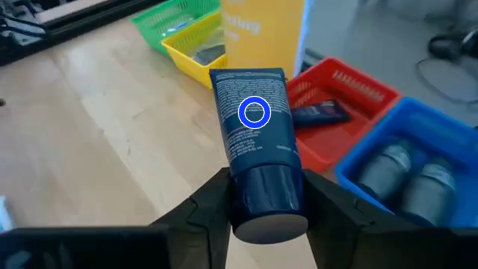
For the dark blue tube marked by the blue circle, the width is 3 cm.
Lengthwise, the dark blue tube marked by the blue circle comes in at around 7 cm.
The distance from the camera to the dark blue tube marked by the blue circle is 9 cm.
